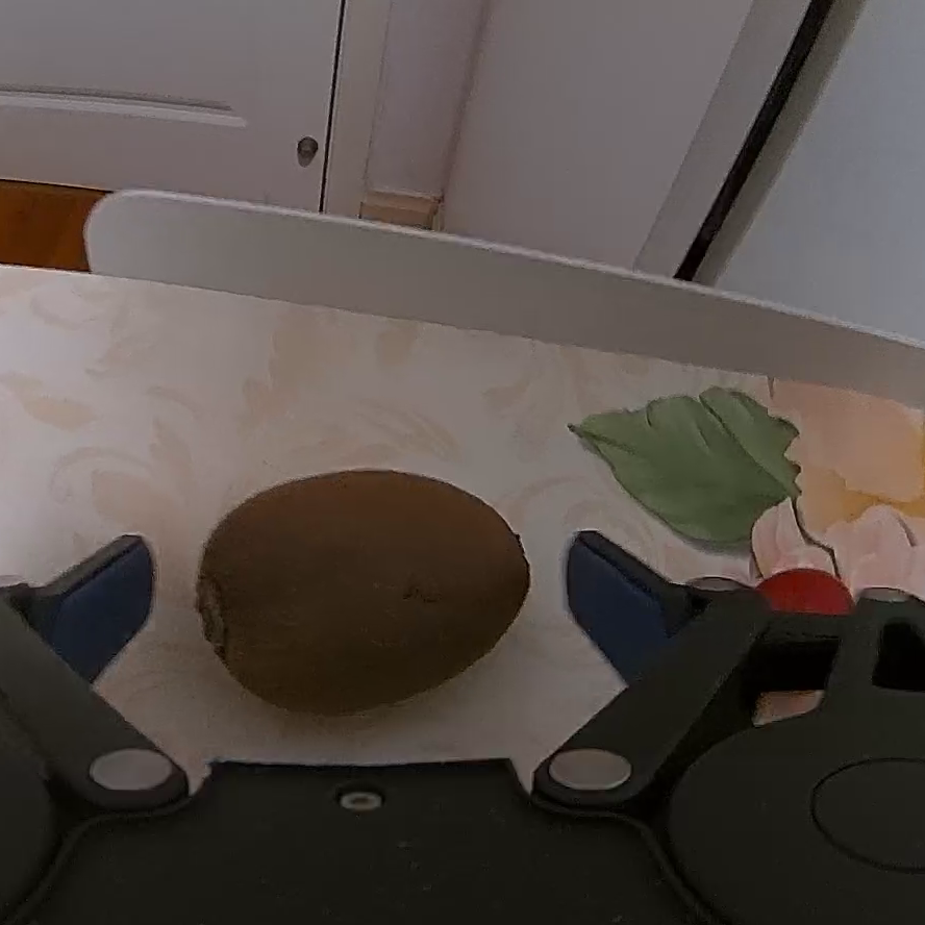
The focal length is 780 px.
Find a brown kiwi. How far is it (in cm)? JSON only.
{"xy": [365, 592], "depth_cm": 13.8}
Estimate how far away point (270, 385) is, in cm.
20.3
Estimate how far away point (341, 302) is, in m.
0.21
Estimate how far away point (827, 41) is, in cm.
20.4
